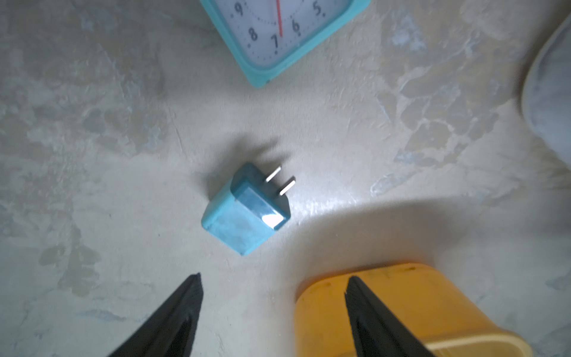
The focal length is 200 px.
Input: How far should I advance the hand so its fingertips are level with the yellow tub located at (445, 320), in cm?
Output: Roughly 1.4 cm.
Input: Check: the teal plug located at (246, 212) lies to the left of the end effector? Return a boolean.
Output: True
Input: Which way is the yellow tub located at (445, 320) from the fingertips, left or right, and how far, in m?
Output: Right 0.109 m.
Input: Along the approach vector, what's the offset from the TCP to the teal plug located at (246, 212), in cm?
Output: Roughly 3.4 cm.
